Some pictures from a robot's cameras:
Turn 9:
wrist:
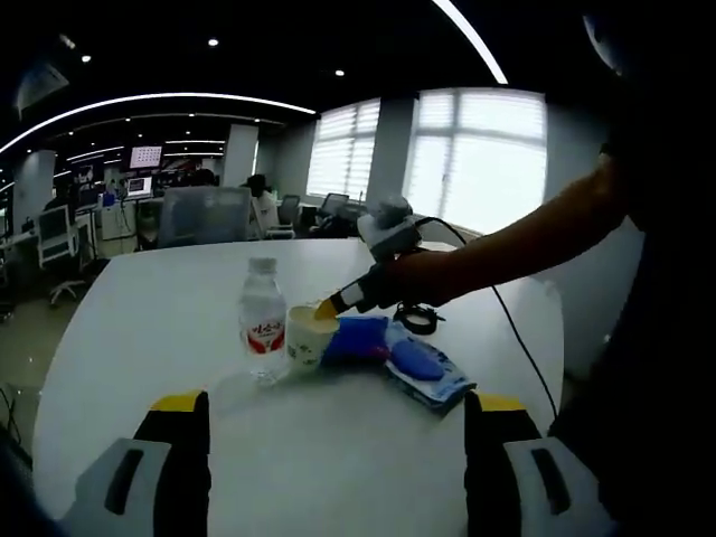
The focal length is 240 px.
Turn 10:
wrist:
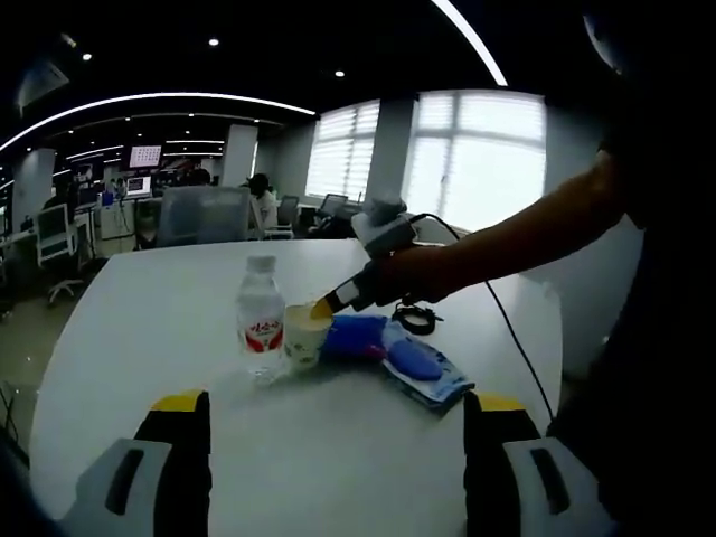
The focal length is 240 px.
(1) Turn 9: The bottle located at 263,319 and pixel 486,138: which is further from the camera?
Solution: It's pixel 486,138.
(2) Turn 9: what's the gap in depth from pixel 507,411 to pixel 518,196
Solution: 164.7 cm farther.
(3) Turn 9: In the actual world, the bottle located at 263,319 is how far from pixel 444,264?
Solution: Around 21.5 cm, point to point.
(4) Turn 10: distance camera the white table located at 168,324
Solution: Somewhere near 34.8 cm.
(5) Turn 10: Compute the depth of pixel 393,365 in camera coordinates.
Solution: About 35.6 cm from the camera.
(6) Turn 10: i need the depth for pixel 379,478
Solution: It's 18.2 cm away.
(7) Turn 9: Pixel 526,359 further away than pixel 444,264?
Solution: yes
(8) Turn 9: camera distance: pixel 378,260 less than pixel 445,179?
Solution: yes
